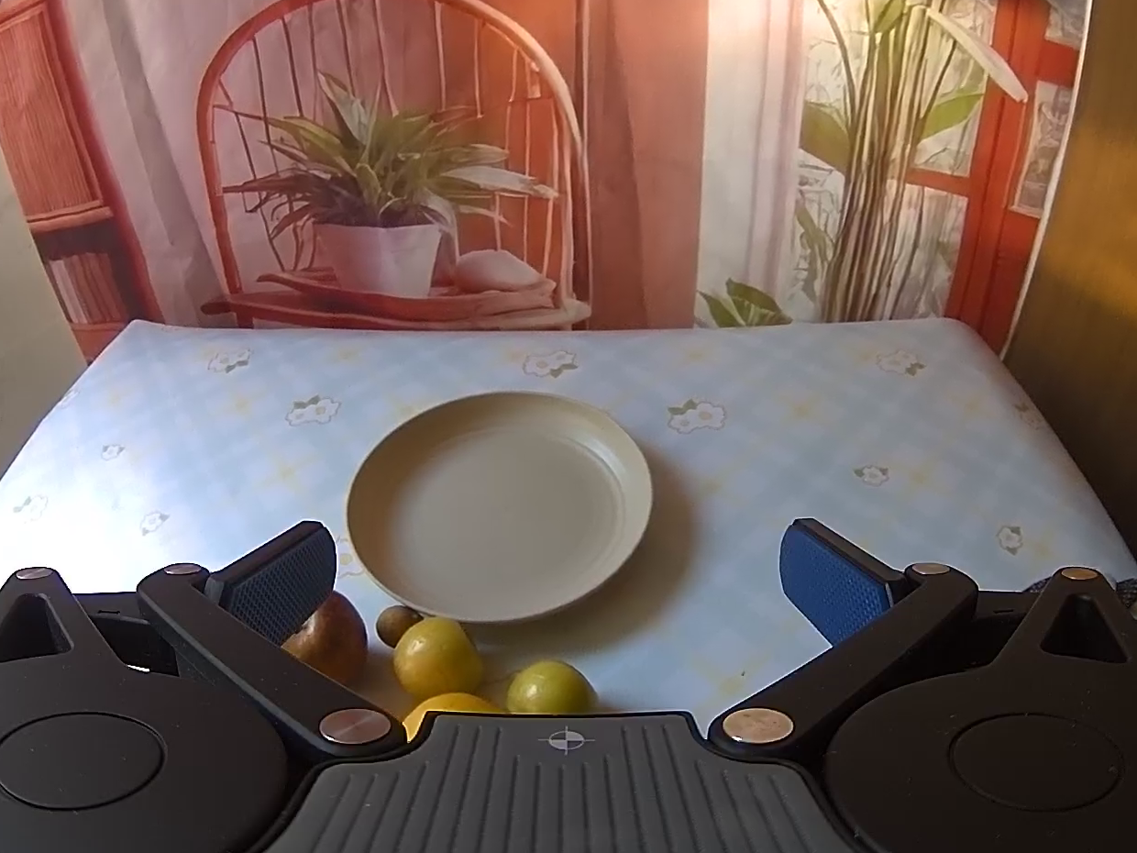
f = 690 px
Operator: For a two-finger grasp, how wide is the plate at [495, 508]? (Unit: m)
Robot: 0.193 m
